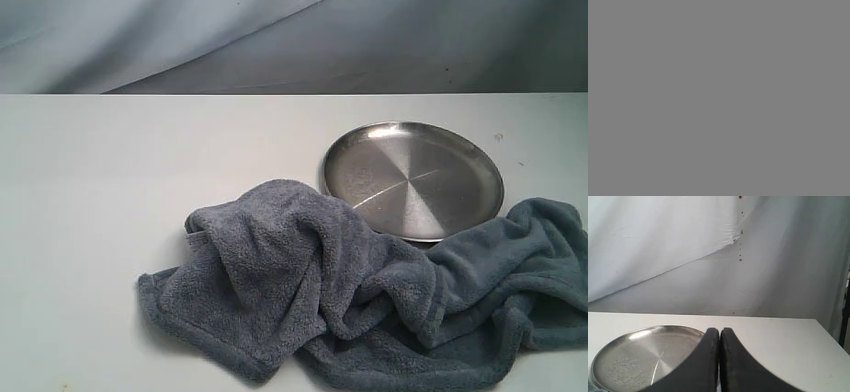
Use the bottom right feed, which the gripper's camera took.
<question>How far is the plate at (637,358) from the end effector fingertips?</question>
<answer>Close to 42.3 cm.</answer>
